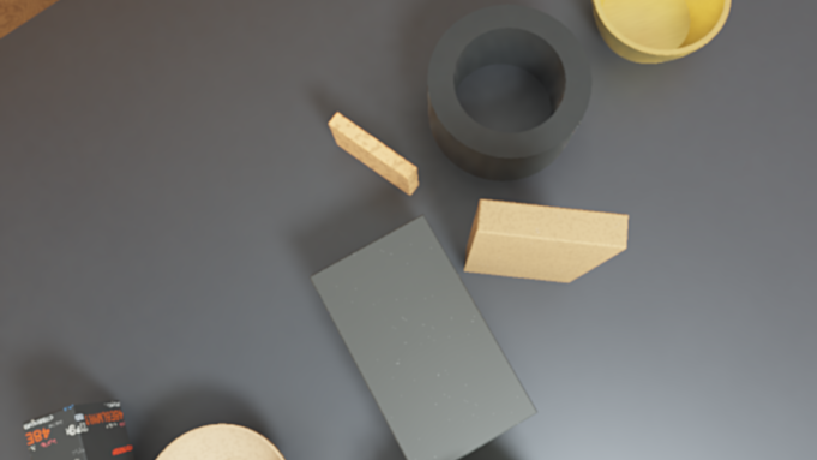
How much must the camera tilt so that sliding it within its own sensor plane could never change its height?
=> Around 14°
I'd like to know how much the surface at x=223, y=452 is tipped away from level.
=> Around 35°
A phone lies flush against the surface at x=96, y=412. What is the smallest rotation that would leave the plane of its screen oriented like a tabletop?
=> Around 90°
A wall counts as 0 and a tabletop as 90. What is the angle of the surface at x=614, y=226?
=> Around 90°
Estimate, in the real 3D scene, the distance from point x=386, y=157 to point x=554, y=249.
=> Around 0.14 m
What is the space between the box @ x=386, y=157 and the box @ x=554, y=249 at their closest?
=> Around 0.06 m
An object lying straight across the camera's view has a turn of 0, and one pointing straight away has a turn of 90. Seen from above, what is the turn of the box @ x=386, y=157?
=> Around 36°
